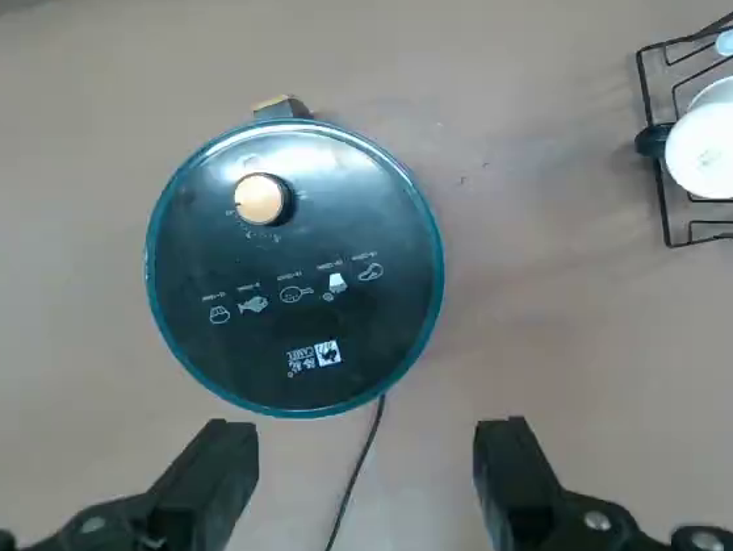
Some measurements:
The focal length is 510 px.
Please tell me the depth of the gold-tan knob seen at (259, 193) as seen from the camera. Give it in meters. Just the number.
0.325

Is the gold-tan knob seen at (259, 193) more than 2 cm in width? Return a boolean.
true

